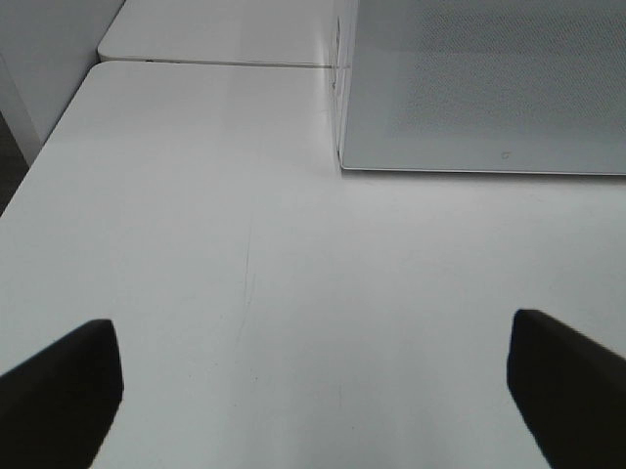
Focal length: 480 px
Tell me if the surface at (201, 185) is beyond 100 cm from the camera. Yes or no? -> No.
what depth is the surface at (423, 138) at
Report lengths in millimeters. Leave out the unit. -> 495
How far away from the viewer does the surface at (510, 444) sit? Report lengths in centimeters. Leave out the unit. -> 34.9
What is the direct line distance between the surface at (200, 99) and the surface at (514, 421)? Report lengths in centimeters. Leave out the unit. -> 50.2
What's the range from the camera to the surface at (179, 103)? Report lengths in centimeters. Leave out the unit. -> 62.3
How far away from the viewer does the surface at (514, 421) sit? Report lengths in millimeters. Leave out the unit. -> 361
